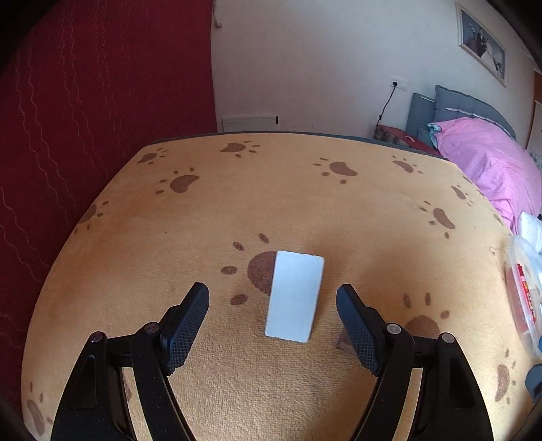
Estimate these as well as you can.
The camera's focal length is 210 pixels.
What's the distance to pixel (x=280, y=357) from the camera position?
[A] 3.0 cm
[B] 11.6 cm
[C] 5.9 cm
B
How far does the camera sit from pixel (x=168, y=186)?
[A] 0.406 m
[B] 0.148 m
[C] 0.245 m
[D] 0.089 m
C
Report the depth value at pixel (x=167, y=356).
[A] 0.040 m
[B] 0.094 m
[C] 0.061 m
C
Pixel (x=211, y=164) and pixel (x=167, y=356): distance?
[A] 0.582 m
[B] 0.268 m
B
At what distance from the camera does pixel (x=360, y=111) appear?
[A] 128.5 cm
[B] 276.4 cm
A
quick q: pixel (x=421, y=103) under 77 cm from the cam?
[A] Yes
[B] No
B
